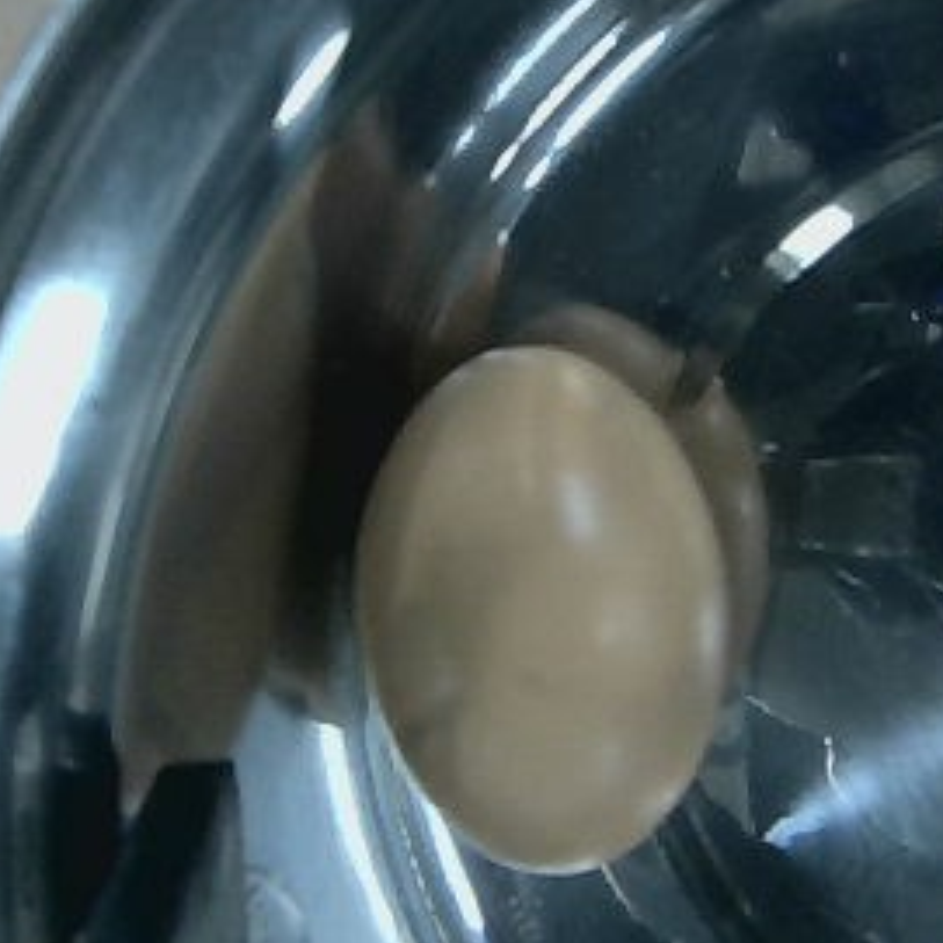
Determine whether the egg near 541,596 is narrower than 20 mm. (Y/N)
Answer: N.
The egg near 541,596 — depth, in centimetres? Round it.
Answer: 18 cm.
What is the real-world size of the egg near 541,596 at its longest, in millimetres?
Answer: 60 mm.
